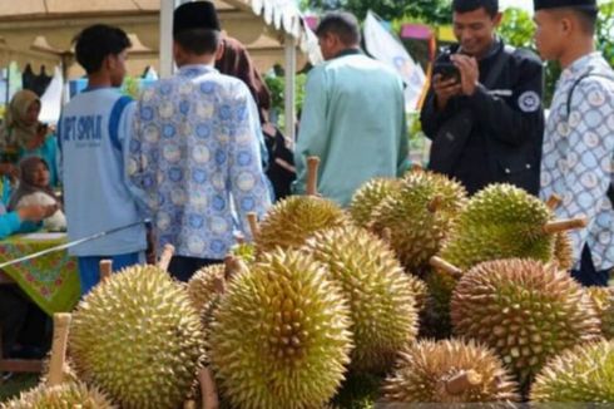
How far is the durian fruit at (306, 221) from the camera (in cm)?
246.8
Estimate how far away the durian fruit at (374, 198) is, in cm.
263.2
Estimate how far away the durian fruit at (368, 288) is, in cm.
219.7
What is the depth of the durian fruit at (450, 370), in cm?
208.1
